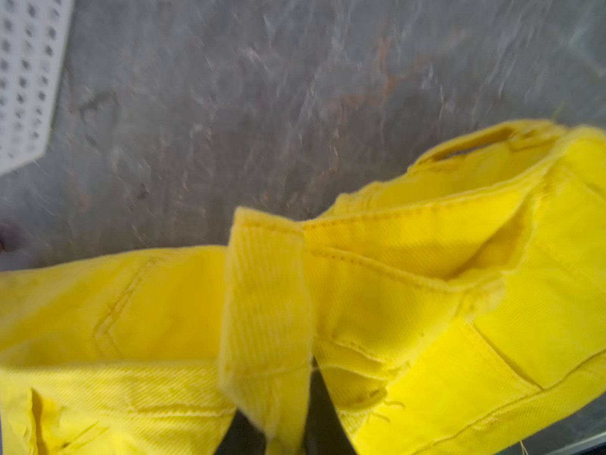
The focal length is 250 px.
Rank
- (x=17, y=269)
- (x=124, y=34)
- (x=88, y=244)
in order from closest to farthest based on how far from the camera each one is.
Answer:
(x=124, y=34)
(x=88, y=244)
(x=17, y=269)

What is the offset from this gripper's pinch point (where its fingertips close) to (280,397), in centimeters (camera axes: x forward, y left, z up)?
(-2.9, -0.2, 0.7)

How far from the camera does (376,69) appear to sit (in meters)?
0.15

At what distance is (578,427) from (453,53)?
0.24 metres

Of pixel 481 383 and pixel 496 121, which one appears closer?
pixel 496 121

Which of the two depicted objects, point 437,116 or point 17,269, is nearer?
point 437,116

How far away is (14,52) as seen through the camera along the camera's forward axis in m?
0.13

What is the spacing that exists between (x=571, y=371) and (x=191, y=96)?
11.15 inches

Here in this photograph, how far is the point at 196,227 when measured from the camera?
0.649 ft

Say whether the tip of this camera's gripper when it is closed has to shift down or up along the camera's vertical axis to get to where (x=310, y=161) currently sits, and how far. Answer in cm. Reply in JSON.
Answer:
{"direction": "up", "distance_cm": 8.9}

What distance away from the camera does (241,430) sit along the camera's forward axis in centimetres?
6.2

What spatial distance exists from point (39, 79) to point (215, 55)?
0.403 feet

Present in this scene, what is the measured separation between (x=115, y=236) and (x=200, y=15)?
0.589 feet

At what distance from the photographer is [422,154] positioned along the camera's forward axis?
15.7 cm

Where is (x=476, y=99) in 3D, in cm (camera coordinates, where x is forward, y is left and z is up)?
(14.4, -9.2, 6.4)

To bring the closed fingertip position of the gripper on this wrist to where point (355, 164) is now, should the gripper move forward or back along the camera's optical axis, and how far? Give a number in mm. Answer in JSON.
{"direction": "forward", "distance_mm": 68}

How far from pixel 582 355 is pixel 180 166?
0.27 m

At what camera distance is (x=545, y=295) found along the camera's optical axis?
15.2 centimetres

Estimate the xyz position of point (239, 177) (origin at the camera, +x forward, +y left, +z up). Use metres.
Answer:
(0.179, 0.046, 0.033)

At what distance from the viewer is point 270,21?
0.481 feet

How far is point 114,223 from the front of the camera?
0.693ft

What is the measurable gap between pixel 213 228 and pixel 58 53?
155mm

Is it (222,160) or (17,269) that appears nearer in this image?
(222,160)

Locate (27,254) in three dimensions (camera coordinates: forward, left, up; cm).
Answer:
(24.3, 29.1, -2.7)

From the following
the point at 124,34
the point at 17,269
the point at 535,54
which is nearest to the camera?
the point at 535,54

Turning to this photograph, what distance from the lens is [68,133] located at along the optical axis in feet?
0.63

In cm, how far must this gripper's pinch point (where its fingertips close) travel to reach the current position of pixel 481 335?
13.4
